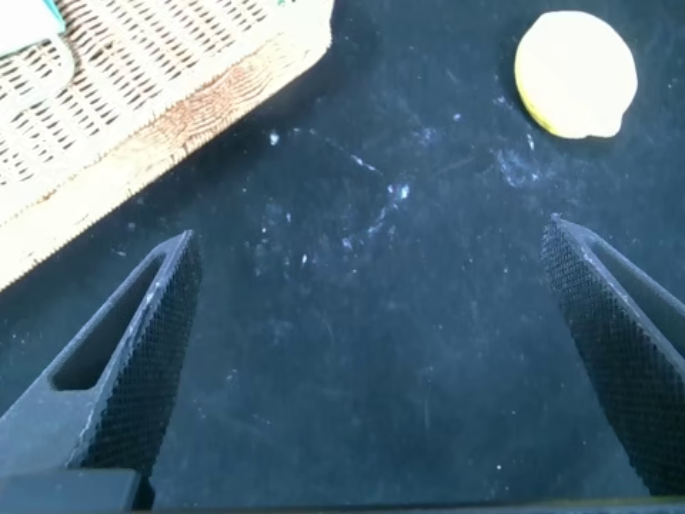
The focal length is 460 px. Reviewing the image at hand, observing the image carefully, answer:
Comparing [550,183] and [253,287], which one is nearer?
[253,287]

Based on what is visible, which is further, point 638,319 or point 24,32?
point 24,32

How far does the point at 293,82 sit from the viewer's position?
0.304 meters

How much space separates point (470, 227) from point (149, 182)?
205 millimetres

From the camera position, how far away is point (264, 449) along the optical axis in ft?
0.864

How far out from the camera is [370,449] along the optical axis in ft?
0.892

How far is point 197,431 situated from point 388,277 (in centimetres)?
14.4

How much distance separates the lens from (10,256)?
235 millimetres

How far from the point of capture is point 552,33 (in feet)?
0.959

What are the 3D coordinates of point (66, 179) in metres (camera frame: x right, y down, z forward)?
(-0.129, -0.036, 0.211)

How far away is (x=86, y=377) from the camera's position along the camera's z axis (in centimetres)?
8.1

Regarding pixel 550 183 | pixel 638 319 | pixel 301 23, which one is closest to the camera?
pixel 638 319

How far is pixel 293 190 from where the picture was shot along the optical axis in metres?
0.292

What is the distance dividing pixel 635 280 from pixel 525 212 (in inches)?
8.91

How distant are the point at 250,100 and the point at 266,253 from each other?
0.096 meters

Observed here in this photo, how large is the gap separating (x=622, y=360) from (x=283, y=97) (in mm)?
262

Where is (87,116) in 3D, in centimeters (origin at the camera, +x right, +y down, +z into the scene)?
(-15.4, -8.5, 27.3)

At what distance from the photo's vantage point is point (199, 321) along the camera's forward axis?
0.885ft

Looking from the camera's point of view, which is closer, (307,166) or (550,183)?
(307,166)

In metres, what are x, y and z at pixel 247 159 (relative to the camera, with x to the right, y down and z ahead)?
(-0.060, -0.062, 0.291)

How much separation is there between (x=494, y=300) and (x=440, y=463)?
10.6cm

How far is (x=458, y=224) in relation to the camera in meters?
0.304

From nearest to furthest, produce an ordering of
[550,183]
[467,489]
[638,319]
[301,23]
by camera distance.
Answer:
[638,319]
[301,23]
[467,489]
[550,183]
